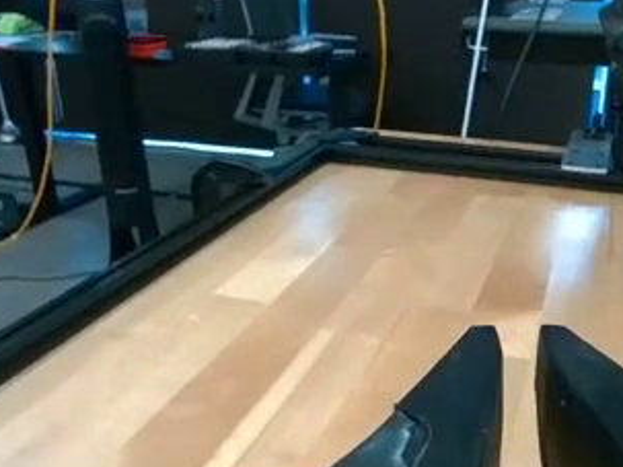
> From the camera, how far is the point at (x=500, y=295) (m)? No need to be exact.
approx. 0.48 m
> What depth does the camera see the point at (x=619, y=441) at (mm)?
approx. 62 mm
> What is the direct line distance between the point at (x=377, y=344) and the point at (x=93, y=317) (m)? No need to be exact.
approx. 0.20 m
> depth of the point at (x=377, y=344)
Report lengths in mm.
approx. 431 mm
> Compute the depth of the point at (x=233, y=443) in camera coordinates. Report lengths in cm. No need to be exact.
approx. 35 cm
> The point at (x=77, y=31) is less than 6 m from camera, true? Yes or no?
yes
